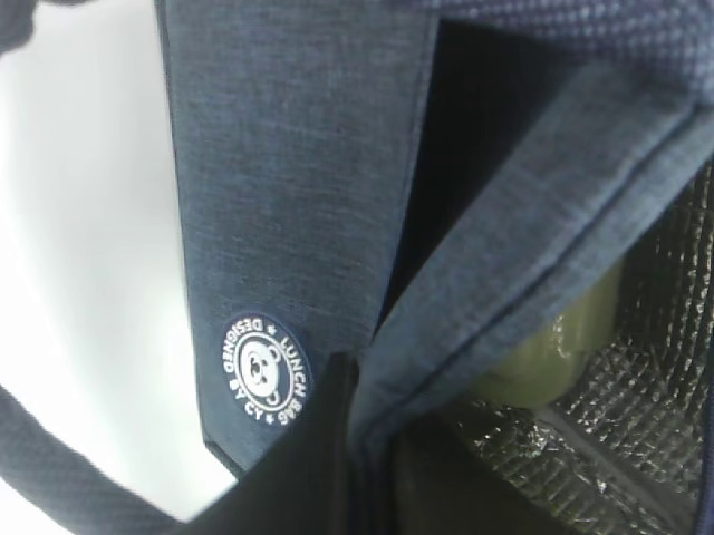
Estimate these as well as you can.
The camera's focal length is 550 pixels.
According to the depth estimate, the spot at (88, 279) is 8.1 inches from the camera.
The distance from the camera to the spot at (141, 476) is 9.2 inches.
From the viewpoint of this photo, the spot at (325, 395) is 3.8 inches away.
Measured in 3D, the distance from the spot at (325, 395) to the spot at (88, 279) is 5.7 inches.
